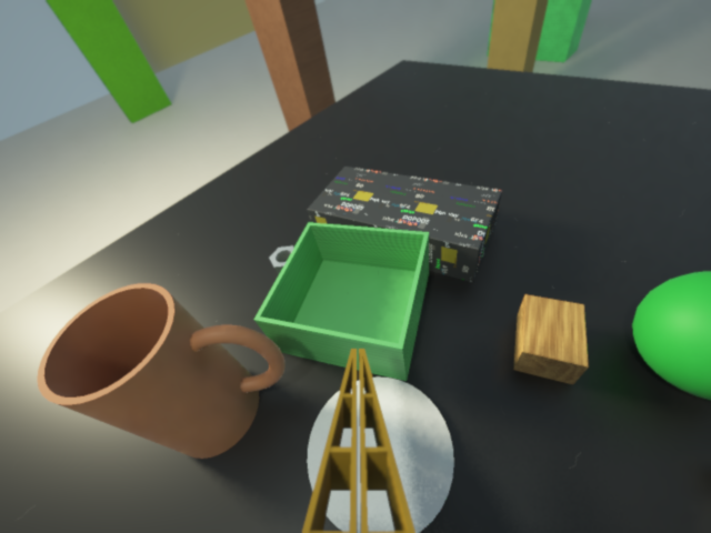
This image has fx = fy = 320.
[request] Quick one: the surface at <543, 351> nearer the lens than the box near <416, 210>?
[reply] Yes.
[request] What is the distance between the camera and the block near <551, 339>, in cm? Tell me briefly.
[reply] Close to 20.2 centimeters.
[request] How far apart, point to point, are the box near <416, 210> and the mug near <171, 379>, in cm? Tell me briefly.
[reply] I get 21.6 centimeters.
